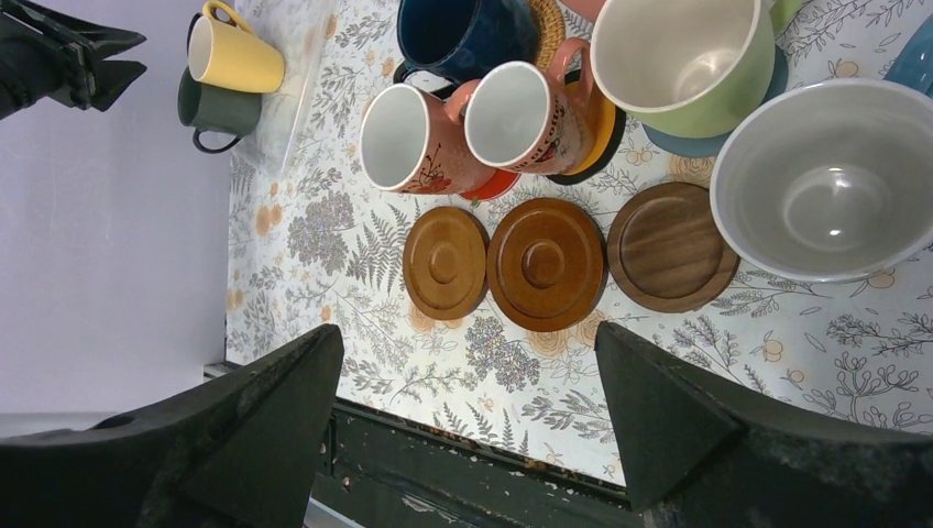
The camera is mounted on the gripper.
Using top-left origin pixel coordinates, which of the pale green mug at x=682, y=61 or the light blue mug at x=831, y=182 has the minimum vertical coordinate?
The pale green mug
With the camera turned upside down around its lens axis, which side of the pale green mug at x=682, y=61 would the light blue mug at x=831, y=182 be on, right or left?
Left
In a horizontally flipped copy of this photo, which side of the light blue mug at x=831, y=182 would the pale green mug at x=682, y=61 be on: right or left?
Right
